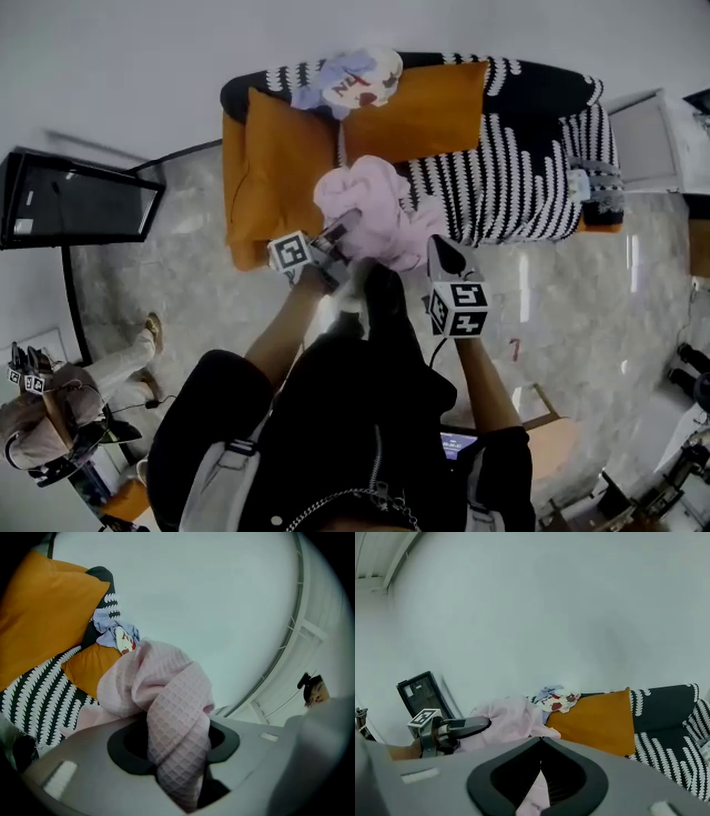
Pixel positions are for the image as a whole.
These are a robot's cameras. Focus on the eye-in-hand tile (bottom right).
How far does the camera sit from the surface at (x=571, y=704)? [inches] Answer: From the viewpoint of this photo, the surface at (x=571, y=704) is 22.3 in away.
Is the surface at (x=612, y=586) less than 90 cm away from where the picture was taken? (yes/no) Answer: Yes.
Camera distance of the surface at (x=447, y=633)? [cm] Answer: The camera is separated from the surface at (x=447, y=633) by 89.2 cm.
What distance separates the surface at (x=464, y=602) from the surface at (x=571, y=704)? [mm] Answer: Measured in 3D, the distance from the surface at (x=464, y=602) to the surface at (x=571, y=704) is 1011 mm.
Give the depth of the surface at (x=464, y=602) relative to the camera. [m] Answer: From where the picture was taken, the surface at (x=464, y=602) is about 0.744 m away.
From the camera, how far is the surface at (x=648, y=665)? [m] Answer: Measured from the camera, the surface at (x=648, y=665) is 0.498 m away.
